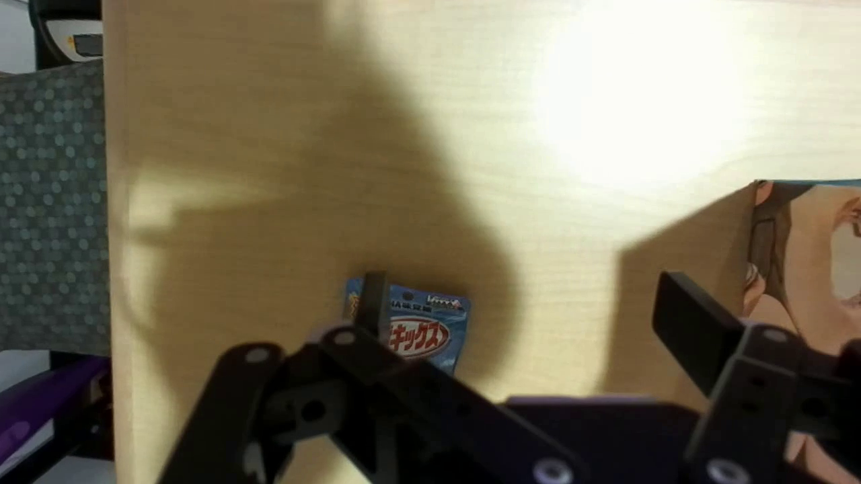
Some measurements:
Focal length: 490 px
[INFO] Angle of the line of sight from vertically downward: 10°
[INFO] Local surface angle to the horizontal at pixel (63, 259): 2°
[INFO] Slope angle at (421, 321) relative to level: 3°
